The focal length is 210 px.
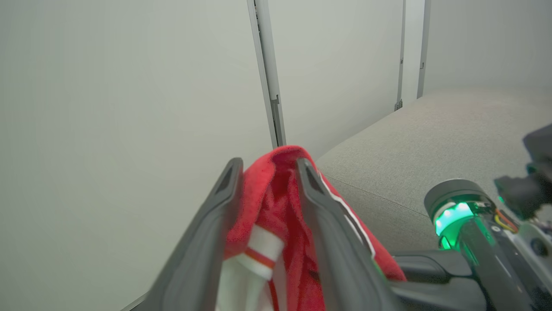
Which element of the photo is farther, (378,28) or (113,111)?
(378,28)

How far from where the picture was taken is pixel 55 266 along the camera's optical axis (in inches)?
18.24

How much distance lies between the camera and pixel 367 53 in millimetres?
1029

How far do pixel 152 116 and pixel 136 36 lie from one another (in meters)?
0.184

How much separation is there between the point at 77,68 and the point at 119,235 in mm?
408

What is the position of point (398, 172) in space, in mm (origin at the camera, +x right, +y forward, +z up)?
(273, 467, -39)

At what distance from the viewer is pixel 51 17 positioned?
363mm

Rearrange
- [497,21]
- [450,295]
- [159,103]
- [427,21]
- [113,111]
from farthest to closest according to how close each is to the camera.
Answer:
[427,21] → [497,21] → [159,103] → [113,111] → [450,295]

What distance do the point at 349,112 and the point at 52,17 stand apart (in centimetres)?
107.4

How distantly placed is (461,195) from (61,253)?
729 millimetres

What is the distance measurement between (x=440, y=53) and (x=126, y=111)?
1454 millimetres

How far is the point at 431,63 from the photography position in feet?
3.764

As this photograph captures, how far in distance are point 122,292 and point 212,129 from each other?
523 mm

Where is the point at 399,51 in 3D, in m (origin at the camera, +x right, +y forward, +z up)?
(0.735, 1.216, 0.621)

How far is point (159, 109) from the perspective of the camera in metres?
0.530

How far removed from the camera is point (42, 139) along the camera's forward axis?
0.402 m

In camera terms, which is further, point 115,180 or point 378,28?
point 378,28

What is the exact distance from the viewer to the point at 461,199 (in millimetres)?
138

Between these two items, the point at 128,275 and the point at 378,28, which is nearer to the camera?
the point at 128,275

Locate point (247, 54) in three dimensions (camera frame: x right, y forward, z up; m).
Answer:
(-0.089, 0.651, 0.317)

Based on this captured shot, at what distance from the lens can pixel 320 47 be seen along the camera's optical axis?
0.826m

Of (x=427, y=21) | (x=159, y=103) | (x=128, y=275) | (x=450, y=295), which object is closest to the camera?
(x=450, y=295)

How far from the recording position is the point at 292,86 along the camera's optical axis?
0.800 meters
